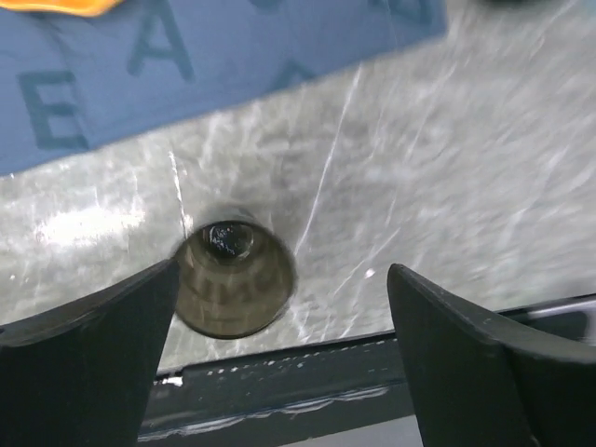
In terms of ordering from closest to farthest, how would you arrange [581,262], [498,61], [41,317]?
[41,317] → [498,61] → [581,262]

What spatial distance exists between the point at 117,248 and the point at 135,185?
5.9 cm

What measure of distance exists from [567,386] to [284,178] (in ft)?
0.949

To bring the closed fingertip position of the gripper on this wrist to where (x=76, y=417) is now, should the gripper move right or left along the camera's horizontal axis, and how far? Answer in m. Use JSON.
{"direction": "left", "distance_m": 0.044}

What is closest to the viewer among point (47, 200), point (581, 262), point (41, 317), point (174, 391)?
point (41, 317)

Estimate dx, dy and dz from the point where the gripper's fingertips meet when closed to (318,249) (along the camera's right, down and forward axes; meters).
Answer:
(0.027, 0.005, 0.206)

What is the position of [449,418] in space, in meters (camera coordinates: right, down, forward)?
(0.038, 0.047, 0.089)

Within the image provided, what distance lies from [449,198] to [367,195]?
8.8cm

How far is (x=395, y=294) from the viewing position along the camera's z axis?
5.41 inches

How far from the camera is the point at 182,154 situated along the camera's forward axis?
30.6 centimetres

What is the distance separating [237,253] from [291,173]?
8.7cm

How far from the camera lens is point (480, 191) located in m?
0.369

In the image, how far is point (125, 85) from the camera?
27.9 centimetres

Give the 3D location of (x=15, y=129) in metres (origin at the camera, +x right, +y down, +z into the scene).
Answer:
(-0.214, -0.073, 0.274)

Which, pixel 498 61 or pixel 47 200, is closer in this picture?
pixel 47 200

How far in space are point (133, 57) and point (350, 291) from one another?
28.5 centimetres

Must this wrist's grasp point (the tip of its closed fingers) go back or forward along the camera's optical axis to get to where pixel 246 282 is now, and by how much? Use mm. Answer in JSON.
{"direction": "forward", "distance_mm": 159}

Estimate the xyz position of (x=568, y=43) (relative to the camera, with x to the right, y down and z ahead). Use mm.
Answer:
(255, -172, 339)

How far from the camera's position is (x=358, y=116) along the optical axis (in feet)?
1.061

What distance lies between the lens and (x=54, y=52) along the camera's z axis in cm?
26.3

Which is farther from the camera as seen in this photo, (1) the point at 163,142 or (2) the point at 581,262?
(2) the point at 581,262

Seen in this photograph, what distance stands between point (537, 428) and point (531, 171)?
0.384m

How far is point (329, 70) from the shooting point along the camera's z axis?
30.4 centimetres

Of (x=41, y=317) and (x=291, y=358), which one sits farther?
(x=291, y=358)

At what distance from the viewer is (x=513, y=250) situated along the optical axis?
40.0 centimetres

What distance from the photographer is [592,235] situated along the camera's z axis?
0.415m

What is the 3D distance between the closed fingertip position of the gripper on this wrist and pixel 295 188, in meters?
0.191
